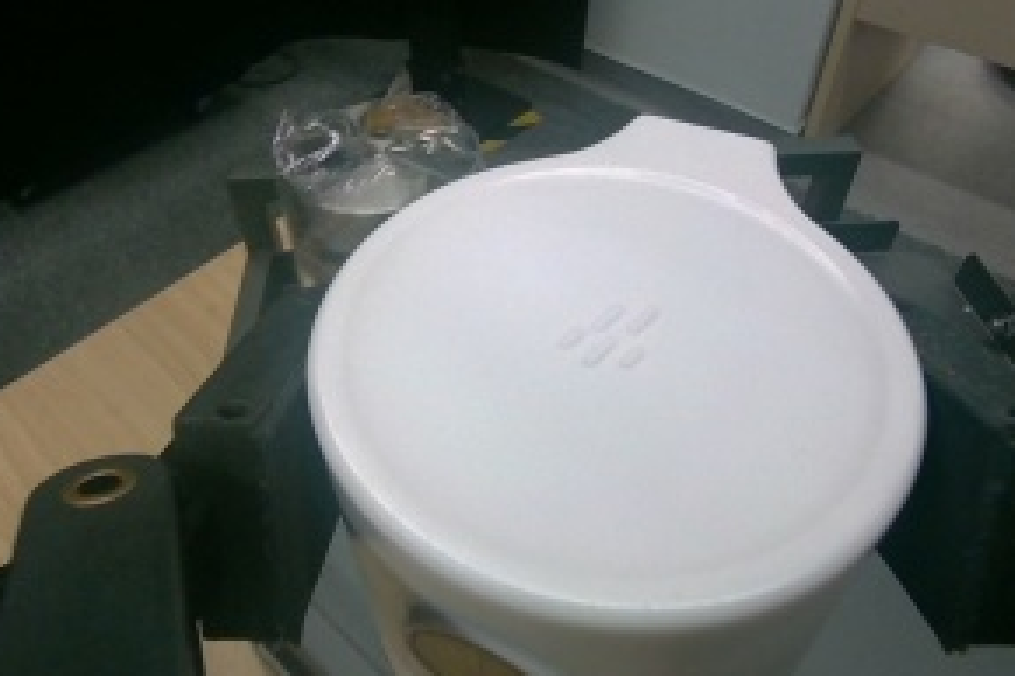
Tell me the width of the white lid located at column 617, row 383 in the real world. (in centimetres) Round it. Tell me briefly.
Maybe 6 centimetres.
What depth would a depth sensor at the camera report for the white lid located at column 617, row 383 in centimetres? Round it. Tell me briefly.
8 centimetres or so.
